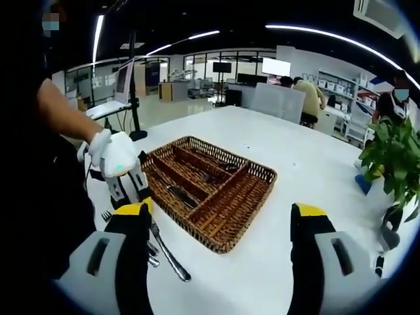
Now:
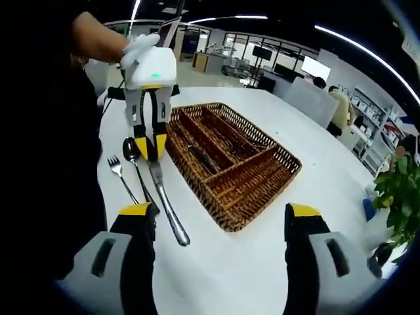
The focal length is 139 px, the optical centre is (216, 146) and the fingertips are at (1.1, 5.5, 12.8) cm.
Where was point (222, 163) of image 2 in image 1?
[199, 195]
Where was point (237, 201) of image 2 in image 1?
[222, 225]
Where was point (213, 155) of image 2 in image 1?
[191, 190]
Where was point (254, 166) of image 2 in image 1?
[231, 188]
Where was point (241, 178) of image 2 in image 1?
[221, 204]
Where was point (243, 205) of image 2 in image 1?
[228, 228]
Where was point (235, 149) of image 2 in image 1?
[210, 178]
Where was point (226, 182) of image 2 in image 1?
[208, 211]
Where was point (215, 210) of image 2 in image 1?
[202, 239]
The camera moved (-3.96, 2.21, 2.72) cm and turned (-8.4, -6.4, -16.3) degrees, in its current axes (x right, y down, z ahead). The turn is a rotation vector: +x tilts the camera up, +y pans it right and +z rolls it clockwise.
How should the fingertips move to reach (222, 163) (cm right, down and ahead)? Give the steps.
Match in image 1: (199, 195)
Lens distortion: small
Without the rotation = (199, 195) rotated by (8.4, 6.4, 16.3) degrees = (205, 169)
Disparity in x = 205 - 222 = -17 px
Pixels from centre = 205 - 216 = -11 px
Depth = (focal length * move right - pixels from centre * move ahead) / disparity = (139 * (-3.96) - (-11) * 2.72) / (-17) = (-550.44 - (-29.92)) / (-17) = -520.52 / (-17) = 30.6 cm
Right of the camera: about 1.2 cm
Down from the camera: about 3.6 cm
From the fingertips = (right, down, depth) - fingertips = (1.2, 3.6, 30.6) - (1.1, 5.5, 12.8) = (0.1, -1.9, 17.8) cm
Would closing now pinch that exact spot? no
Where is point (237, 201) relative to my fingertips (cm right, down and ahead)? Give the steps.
Match in image 1: (222, 225)
Lens distortion: too large to triangulate
Depth by eye: about 24.9 cm
Right of the camera: about 4.0 cm
Down from the camera: about 10.5 cm
From the fingertips = (right, down, depth) - fingertips = (4.0, 10.5, 24.9) - (1.1, 5.5, 12.8) = (2.9, 5.0, 12.1) cm
Would closing now pinch that exact spot? no
